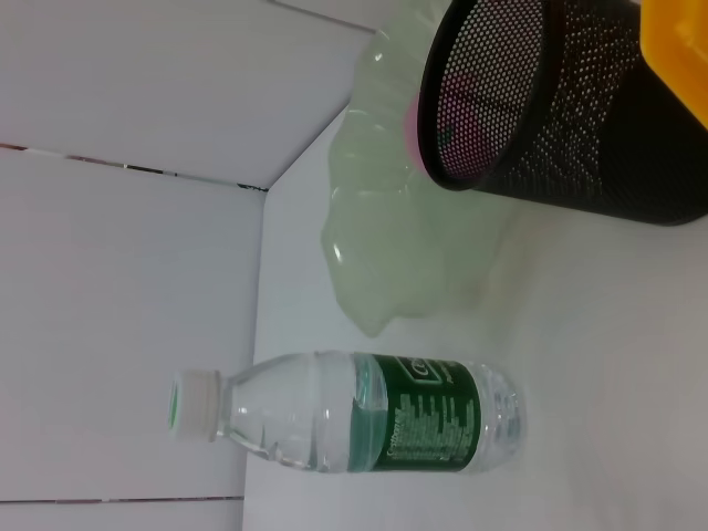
From the camera's viewpoint, the farther of the point at (295,33) and the green-labelled bottle @ (355,426) is the point at (295,33).
The estimated depth of the point at (534,142) from the camera is 21.7 cm.
The depth of the point at (300,168) is 78.0 cm.
